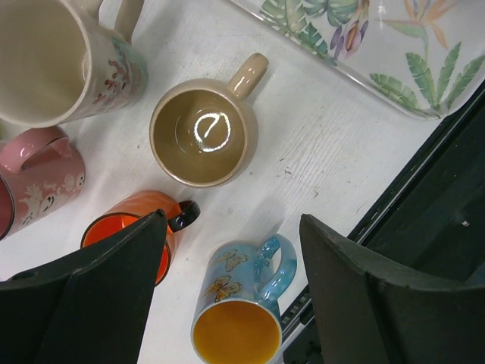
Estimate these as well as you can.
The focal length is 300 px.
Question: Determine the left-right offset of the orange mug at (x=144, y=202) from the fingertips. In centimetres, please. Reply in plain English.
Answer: The left/right gap between the gripper fingers and the orange mug at (x=144, y=202) measures 9.3 centimetres to the left.

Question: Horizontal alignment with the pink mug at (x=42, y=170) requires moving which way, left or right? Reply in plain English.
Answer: Relative to the end effector, the pink mug at (x=42, y=170) falls on the left.

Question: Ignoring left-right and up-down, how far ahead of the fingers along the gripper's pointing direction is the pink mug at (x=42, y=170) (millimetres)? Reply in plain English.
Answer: Ignoring sideways offset, the pink mug at (x=42, y=170) is ahead of the fingertips along the approach axis by 97 millimetres.

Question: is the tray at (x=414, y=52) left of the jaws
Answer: no

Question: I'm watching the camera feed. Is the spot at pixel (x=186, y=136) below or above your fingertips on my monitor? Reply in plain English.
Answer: In the 2D image, the spot at pixel (x=186, y=136) is above the fingertips.

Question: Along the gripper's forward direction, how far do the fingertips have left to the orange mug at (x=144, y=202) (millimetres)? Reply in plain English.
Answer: Measured along the approach axis, the fingertips are short of the orange mug at (x=144, y=202) by 92 millimetres.

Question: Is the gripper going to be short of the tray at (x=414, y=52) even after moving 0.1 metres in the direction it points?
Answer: yes

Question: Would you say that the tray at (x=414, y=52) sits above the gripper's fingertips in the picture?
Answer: Yes.

